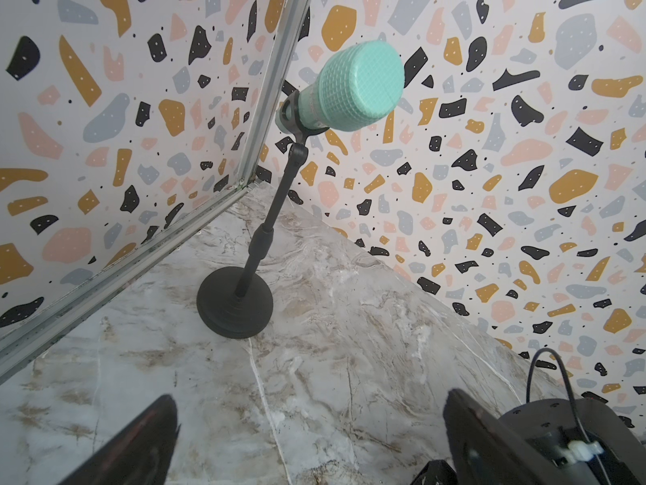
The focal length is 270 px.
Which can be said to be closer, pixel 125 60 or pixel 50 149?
pixel 50 149

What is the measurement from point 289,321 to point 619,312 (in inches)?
27.55

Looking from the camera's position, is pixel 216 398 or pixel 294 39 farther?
pixel 294 39

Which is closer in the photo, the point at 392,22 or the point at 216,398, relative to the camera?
the point at 216,398

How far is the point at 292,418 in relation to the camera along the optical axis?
340 mm

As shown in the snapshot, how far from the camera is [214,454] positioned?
27.7 centimetres

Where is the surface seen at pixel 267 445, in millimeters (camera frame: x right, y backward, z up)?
(-67, -306, -225)

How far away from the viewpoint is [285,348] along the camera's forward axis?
1.317 feet

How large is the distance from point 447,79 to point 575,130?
224 mm

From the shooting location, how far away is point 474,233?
0.61m

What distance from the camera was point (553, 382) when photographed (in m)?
0.68

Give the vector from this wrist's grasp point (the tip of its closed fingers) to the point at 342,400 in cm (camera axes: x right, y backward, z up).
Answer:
(3.3, -29.6, -16.2)

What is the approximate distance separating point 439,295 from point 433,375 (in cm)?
24.4

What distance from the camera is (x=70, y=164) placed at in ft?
0.91

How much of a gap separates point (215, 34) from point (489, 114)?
18.31 inches

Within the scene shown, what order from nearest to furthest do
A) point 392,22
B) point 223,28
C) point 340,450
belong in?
point 340,450 → point 223,28 → point 392,22

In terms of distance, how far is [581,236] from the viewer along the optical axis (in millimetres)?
553

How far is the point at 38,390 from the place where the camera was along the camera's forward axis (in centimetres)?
24.4

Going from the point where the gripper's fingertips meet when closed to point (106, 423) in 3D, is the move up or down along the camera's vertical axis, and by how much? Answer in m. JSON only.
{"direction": "down", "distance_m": 0.115}

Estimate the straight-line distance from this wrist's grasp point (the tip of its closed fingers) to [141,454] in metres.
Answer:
0.05

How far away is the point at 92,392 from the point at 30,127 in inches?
9.62

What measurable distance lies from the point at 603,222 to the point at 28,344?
0.90 m

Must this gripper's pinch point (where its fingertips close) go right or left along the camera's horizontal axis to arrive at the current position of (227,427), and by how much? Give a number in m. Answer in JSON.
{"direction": "left", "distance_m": 0.105}

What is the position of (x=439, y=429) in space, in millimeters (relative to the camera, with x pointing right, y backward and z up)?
(188, -435, -284)

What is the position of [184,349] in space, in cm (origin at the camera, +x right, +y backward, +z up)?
(-17.9, -33.3, -12.9)

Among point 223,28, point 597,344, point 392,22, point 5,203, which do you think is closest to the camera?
point 5,203

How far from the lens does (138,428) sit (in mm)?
72
